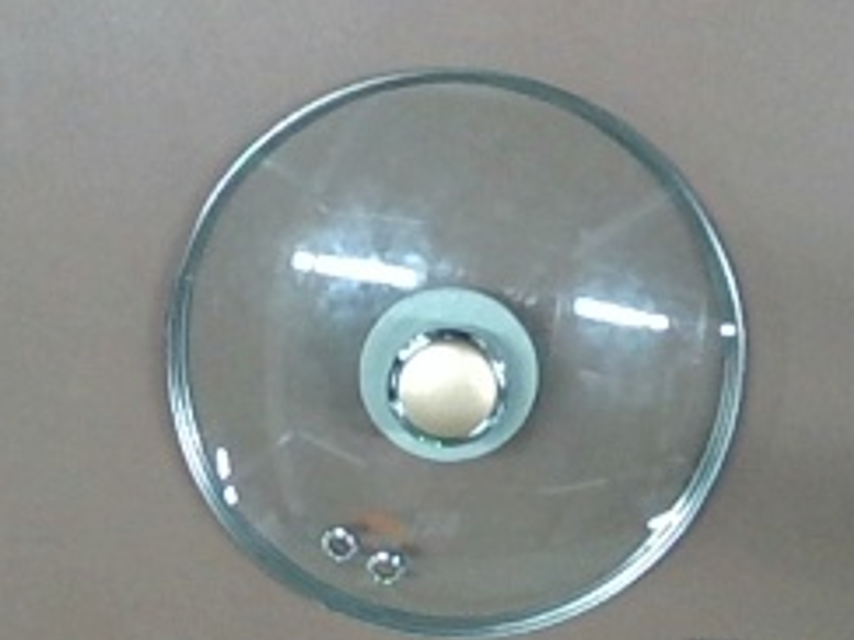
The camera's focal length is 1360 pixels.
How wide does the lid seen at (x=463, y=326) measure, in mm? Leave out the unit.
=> 240
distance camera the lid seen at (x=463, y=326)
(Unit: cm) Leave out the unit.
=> 52.6
